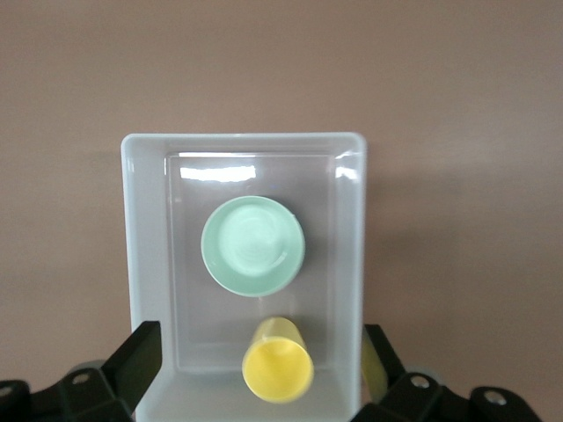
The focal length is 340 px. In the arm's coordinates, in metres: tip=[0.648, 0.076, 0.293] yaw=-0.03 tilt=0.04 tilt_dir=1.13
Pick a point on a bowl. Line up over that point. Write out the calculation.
Bowl: at (252, 245)
Going straight down, the gripper lands at: (274, 249)
Offset right in the picture ~ -0.028 m
Offset up in the picture ~ 0.006 m
Picture right, in the arm's axes = (cos(yaw), sin(yaw)) = (cos(-0.03), sin(-0.03)) = (1.000, -0.030)
Picture up, in the arm's axes = (-sin(yaw), cos(yaw)) = (0.030, 1.000)
Move = offset right * picture right + offset up * picture up = -0.028 * (1.000, -0.030) + 0.006 * (0.030, 1.000) = (-0.028, 0.007) m
Target = tip + move = (0.648, 0.076) + (-0.028, 0.007) = (0.620, 0.083) m
Length of the move = sqrt((-0.028)**2 + 0.007**2) = 0.029 m
Lined up to begin with (within 0.02 m)? 0.029 >= 0.02, so no
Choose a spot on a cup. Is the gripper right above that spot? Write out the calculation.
Cup: at (277, 364)
Going straight down, the gripper lands at: (274, 249)
Offset right in the picture ~ 0.001 m
Offset up in the picture ~ -0.139 m
Picture right, in the arm's axes = (cos(yaw), sin(yaw)) = (cos(-0.03), sin(-0.03)) = (1.000, -0.030)
Picture up, in the arm's axes = (-sin(yaw), cos(yaw)) = (0.030, 1.000)
Move = offset right * picture right + offset up * picture up = 0.001 * (1.000, -0.030) + (-0.139) * (0.030, 1.000) = (-0.003, -0.139) m
Target = tip + move = (0.648, 0.076) + (-0.003, -0.139) = (0.645, -0.063) m
Length of the move = sqrt((-0.003)**2 + (-0.139)**2) = 0.139 m
Lined up (within 0.02 m)? 0.139 >= 0.02, so no
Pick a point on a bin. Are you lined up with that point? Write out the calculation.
Bin: at (242, 140)
Going straight down, the gripper lands at: (274, 249)
Offset right in the picture ~ -0.029 m
Offset up in the picture ~ 0.131 m
Picture right, in the arm's axes = (cos(yaw), sin(yaw)) = (cos(-0.03), sin(-0.03)) = (1.000, -0.030)
Picture up, in the arm's axes = (-sin(yaw), cos(yaw)) = (0.030, 1.000)
Move = offset right * picture right + offset up * picture up = -0.029 * (1.000, -0.030) + 0.131 * (0.030, 1.000) = (-0.025, 0.132) m
Target = tip + move = (0.648, 0.076) + (-0.025, 0.132) = (0.623, 0.208) m
Length of the move = sqrt((-0.025)**2 + 0.132**2) = 0.134 m
Lined up (within 0.02 m)? 0.134 >= 0.02, so no
